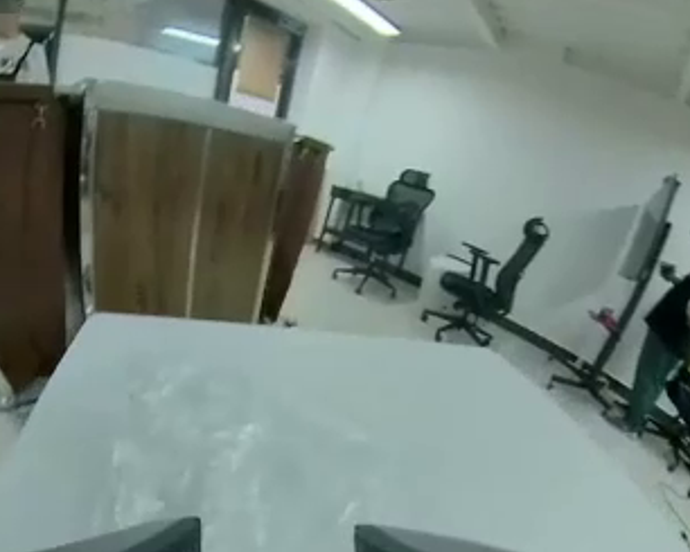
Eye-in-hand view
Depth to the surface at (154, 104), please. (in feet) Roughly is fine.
3 feet.
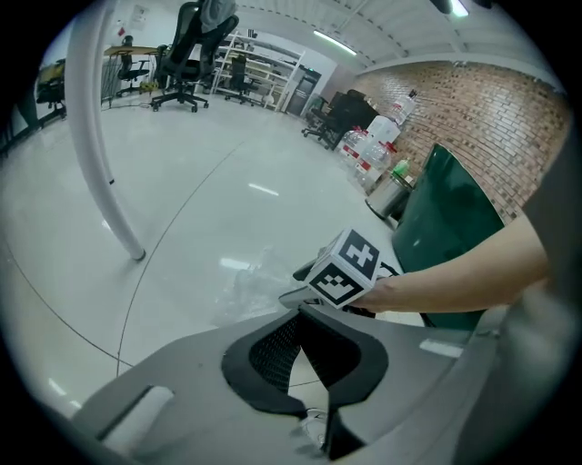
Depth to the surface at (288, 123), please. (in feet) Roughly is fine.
7 feet.
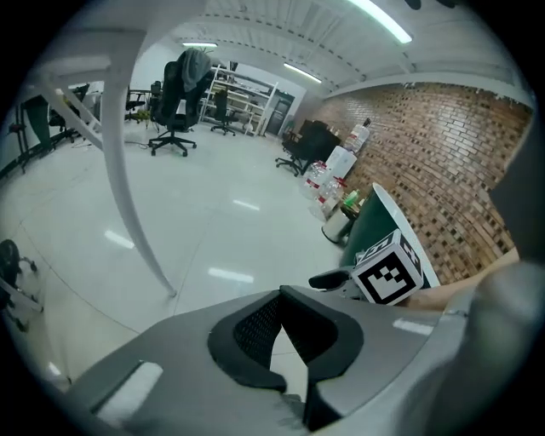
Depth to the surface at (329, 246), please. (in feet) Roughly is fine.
4 feet.
